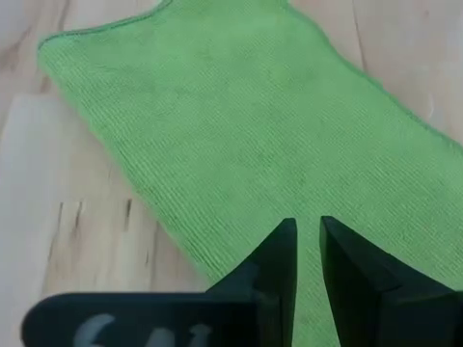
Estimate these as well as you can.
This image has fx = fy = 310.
<question>how far to the green towel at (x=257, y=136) from gripper tips in each direction
1. right 2cm, up 2cm and forward 8cm 2. left 2cm, up 2cm and forward 8cm</question>
<answer>2.</answer>
